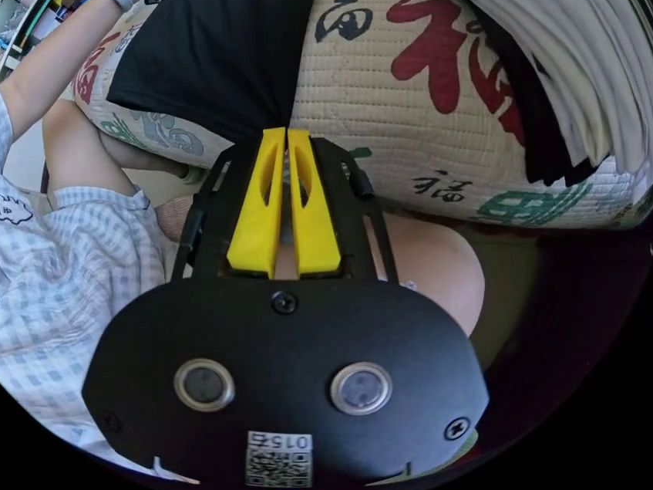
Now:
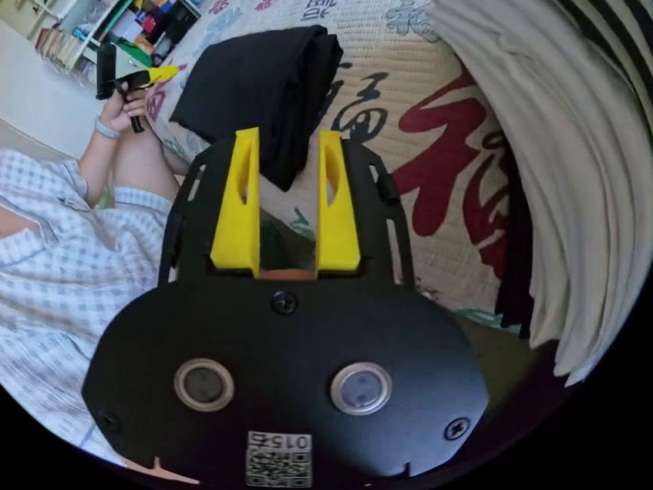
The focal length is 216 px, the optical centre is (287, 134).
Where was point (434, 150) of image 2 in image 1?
[429, 34]
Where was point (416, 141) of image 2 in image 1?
[409, 29]
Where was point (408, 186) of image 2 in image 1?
[416, 67]
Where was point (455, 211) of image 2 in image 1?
[466, 85]
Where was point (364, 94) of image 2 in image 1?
[341, 0]
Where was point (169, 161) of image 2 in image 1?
[110, 150]
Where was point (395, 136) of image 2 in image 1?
[388, 27]
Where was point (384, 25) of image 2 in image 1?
out of view
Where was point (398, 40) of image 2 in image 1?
out of view
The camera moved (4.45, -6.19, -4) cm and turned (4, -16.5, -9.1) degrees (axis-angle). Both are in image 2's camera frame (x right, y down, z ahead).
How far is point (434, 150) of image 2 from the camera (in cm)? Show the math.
Match in image 1: (429, 34)
Lens distortion: too large to triangulate
Depth by eye ≈ 14.7 cm
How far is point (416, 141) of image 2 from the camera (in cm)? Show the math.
Match in image 1: (409, 29)
Lens distortion: too large to triangulate
Depth by eye ≈ 15.7 cm
